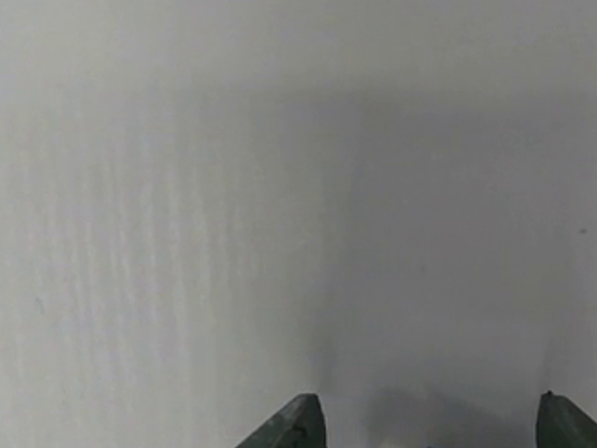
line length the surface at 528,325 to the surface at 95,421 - 94 mm
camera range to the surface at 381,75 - 147 mm
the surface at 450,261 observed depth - 148 mm
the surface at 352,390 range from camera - 158 mm
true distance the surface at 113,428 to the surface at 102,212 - 47 mm
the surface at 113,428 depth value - 174 mm
